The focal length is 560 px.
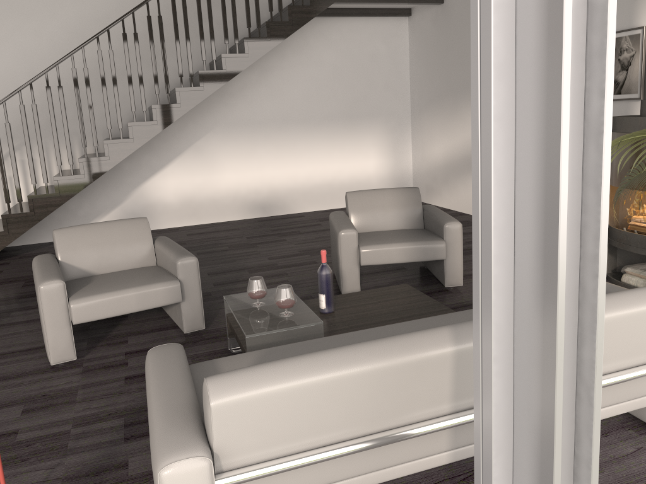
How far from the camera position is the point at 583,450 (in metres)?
1.20

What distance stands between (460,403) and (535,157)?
995mm

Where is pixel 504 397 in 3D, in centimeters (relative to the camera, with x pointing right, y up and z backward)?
(40, -39, -124)

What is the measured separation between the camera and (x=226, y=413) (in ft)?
4.82

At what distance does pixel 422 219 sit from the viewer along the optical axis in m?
4.77

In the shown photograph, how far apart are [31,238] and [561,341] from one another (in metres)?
7.14

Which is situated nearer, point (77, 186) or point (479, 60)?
point (479, 60)

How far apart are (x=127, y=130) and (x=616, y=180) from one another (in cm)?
560

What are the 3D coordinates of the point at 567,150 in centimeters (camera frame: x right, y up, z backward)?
(45, 13, -102)

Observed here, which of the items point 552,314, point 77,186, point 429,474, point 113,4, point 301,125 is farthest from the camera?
point 301,125

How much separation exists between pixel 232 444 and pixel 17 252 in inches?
236

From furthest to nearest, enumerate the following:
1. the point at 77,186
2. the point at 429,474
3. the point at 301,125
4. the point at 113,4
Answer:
the point at 301,125
the point at 113,4
the point at 77,186
the point at 429,474

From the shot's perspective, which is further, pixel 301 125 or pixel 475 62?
pixel 301 125

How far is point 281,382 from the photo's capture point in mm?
1501

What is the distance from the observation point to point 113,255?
3930 millimetres

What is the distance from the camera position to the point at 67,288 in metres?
3.51

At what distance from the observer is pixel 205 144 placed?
24.5ft

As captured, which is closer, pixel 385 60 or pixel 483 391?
pixel 483 391

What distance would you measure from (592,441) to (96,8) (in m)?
7.18

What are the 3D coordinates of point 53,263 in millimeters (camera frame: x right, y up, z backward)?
(-1729, -278, -3583)

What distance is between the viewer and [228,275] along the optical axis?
5.06 meters

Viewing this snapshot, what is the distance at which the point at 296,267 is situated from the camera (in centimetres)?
518

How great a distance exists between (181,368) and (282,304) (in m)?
0.99
